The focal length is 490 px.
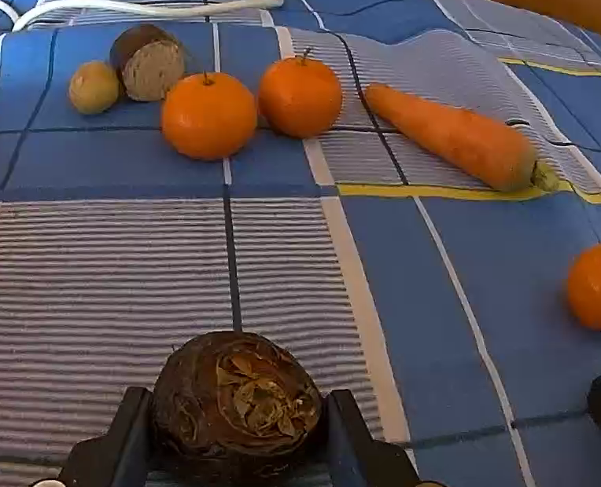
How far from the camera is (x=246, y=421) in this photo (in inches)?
3.97

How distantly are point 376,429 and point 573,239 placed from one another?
0.14 metres

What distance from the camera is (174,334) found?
0.14m

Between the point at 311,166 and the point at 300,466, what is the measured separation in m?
0.13

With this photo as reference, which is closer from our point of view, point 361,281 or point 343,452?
point 343,452

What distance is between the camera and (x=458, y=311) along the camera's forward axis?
6.29 inches

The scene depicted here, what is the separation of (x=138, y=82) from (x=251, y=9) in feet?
0.45

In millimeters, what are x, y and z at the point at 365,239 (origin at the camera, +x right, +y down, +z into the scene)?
(24, -2, 179)

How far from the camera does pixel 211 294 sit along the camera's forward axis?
0.496 feet

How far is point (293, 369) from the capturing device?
115 millimetres

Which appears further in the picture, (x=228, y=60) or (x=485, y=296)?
(x=228, y=60)

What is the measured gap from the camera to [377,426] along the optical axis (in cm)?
12.6

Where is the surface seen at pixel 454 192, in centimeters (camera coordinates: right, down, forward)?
(6.9, -2.3, 20.8)

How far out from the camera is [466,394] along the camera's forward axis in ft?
0.45

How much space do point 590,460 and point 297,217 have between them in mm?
137

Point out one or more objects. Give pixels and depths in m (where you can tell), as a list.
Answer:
- blue checked cloth [100,275]: 0.149 m
- dark brown wrinkled fruit [237,418]: 0.101 m
- kiwi [94,86]: 0.205 m
- cut brown fruit [149,63]: 0.214 m
- carrot [454,135]: 0.213 m
- white power cable [175,10]

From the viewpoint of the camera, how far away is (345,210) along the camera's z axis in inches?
7.44

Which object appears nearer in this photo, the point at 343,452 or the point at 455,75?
the point at 343,452
